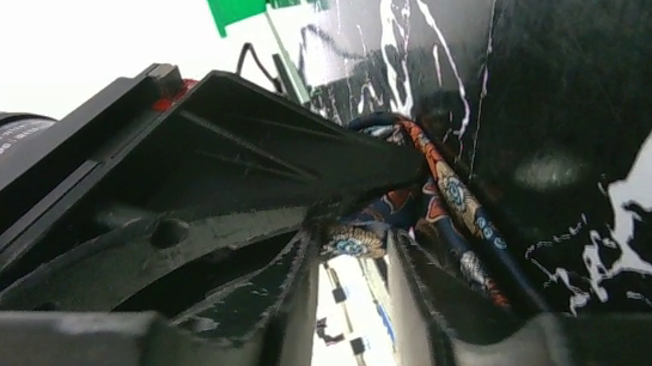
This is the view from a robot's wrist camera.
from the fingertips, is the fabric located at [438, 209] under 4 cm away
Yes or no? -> Yes
